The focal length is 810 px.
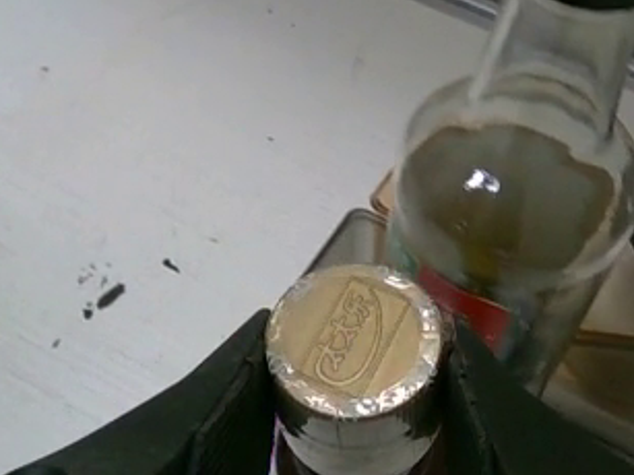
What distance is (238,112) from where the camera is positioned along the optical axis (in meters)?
0.447

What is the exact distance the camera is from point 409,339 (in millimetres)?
125

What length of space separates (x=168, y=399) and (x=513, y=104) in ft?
0.370

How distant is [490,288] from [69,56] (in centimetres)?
34.8

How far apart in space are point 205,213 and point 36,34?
168 mm

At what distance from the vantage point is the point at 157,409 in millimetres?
101

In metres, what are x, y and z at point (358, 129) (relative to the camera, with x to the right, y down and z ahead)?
(0.023, -0.059, 0.441)

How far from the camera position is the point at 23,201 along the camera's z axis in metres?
0.412

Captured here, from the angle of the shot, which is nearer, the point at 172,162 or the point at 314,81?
the point at 172,162

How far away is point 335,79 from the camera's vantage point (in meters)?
0.463

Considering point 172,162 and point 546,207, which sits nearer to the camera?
point 546,207

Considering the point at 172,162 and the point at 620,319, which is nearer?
the point at 620,319

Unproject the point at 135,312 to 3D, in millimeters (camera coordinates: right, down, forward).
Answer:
(-81, 34, 375)

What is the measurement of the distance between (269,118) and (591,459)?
37.9 cm

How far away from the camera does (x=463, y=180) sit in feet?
0.629

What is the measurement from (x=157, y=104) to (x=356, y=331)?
0.348m

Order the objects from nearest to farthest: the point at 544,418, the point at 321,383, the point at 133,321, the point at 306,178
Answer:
1. the point at 544,418
2. the point at 321,383
3. the point at 133,321
4. the point at 306,178

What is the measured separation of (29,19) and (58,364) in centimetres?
23.1

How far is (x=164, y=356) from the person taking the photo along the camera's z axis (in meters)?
0.362

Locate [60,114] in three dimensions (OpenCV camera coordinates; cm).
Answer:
(-13.6, -6.6, 44.6)

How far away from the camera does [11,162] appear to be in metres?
0.427

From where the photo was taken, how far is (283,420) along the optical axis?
130mm

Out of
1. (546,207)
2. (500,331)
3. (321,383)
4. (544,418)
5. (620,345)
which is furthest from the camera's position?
(620,345)
